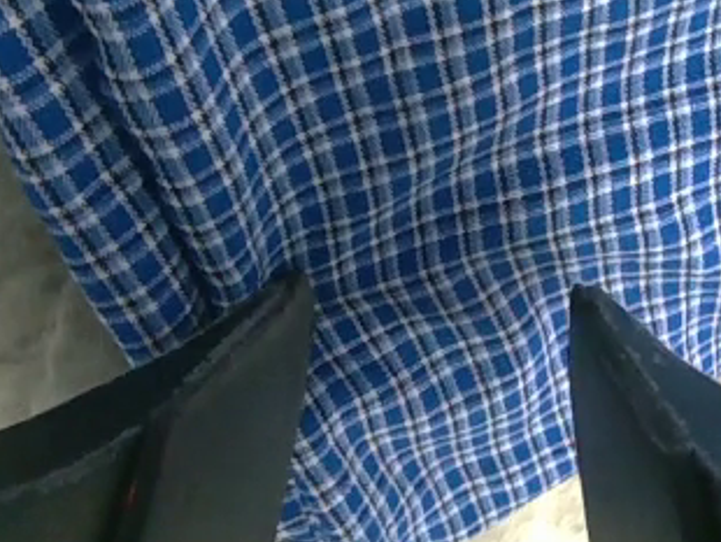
Which is closer to where the photo was taken from, the spot at column 524, row 75 or the spot at column 312, row 498? -> spot at column 524, row 75
What is the true 3D distance from the spot at column 312, row 498 to the spot at column 587, row 208, in inches? Number only. -> 2.7
What's the as-the-crow-flies distance from the spot at column 294, row 315 to the spot at column 703, row 473, in inches? Number only. -> 3.1
Kindly provide the distance between the spot at column 580, row 338 and the spot at column 687, row 275. Measure in inches. Number only. -> 2.0
Tell me whether the spot at column 703, row 473 is closer to the camera than the spot at column 580, row 338. (Y/N) -> Y.
Work out how far the spot at column 587, row 208 is from the camera's viewpoint. Measure in inches. Number only. -> 6.1
